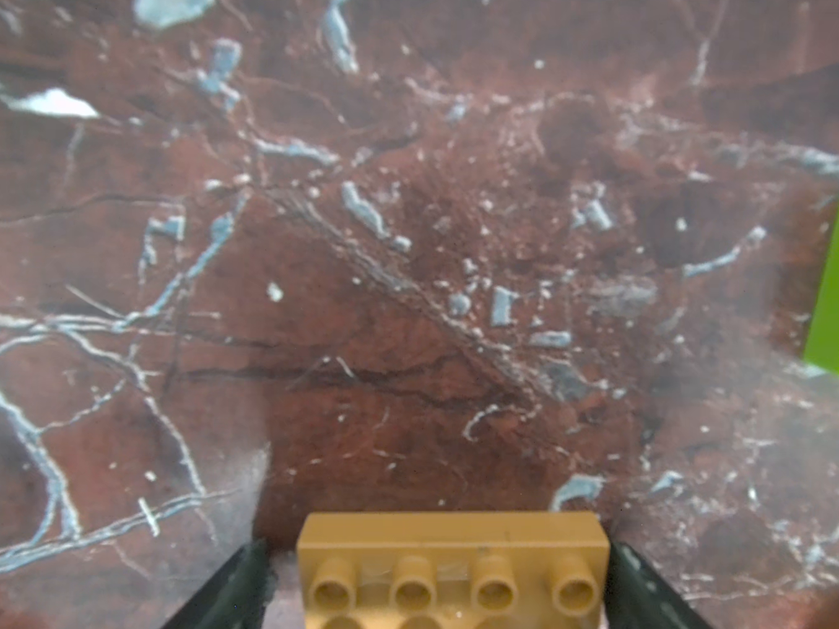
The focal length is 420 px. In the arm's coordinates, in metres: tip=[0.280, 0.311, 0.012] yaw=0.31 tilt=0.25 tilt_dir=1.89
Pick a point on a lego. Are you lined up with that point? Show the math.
Lego: pixel (427, 591)
Where the gripper would land: (435, 564)
Error right in the image: about -0.001 m
Error up in the image: about 0.003 m
Image right, in the arm's axes = (cos(yaw), sin(yaw)) = (cos(0.31), sin(0.31)) = (0.952, 0.305)
Image up, in the arm's axes = (-sin(yaw), cos(yaw)) = (-0.305, 0.952)
Move = error right * image right + error up * image up = -0.001 * (0.952, 0.305) + 0.003 * (-0.305, 0.952) = (-0.002, 0.003) m
Target = tip + move = (0.280, 0.311) + (-0.002, 0.003) = (0.278, 0.314) m
Distance to move = sqrt((-0.002)^2 + 0.003^2) = 0.004 m
Lined up (within 0.02 m)? 0.004 < 0.02, so yes
